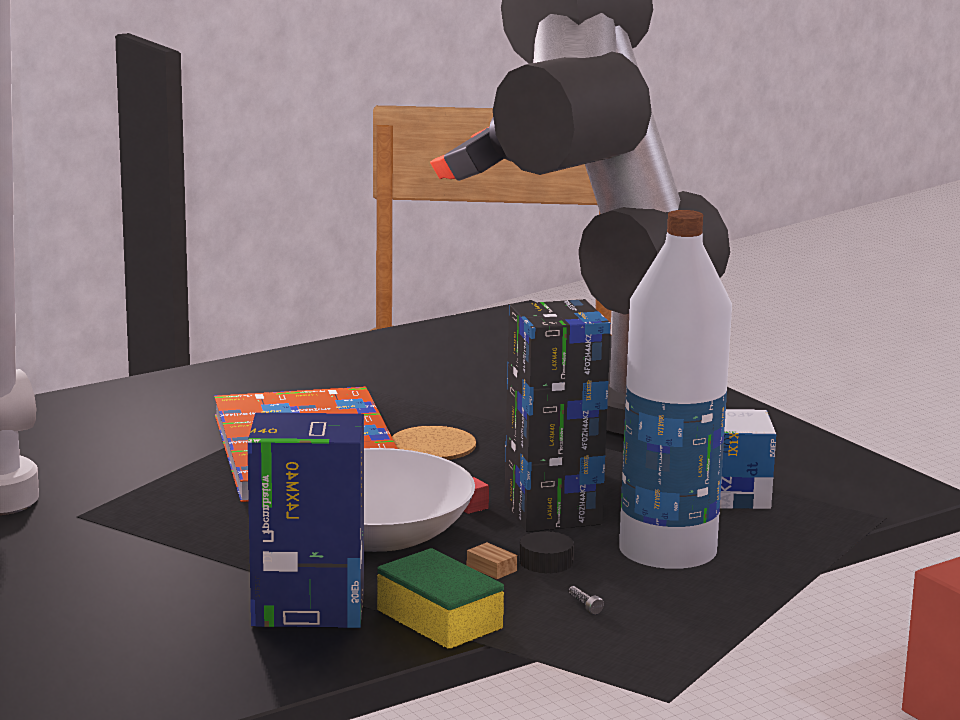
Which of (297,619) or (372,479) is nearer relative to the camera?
(297,619)

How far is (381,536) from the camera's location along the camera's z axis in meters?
1.775

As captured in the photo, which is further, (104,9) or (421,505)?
(104,9)

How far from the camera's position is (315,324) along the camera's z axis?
4.832 metres

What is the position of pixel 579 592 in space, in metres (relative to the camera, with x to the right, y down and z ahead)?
(0.084, 0.197, 1.730)

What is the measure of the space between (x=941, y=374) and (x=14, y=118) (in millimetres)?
2181

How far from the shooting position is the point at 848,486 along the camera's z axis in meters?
1.992

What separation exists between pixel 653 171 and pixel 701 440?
0.398 metres

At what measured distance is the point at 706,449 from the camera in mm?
1775

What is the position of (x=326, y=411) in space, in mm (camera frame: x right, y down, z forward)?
(-157, 53, 2097)

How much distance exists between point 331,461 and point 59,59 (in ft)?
8.971

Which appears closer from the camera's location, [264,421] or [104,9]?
[264,421]

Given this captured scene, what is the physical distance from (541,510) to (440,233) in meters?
3.204

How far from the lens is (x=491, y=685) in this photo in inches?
129.98

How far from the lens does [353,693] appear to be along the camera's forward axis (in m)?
1.592

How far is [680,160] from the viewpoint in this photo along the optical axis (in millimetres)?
5591

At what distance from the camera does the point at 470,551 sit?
1.794 meters
